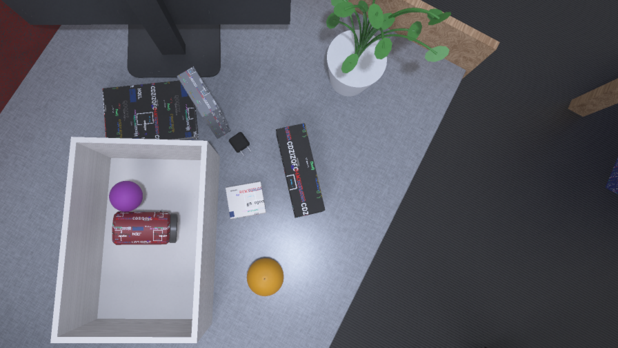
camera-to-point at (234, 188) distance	956 millimeters
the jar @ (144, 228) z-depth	854 millimeters
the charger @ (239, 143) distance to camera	982 millimeters
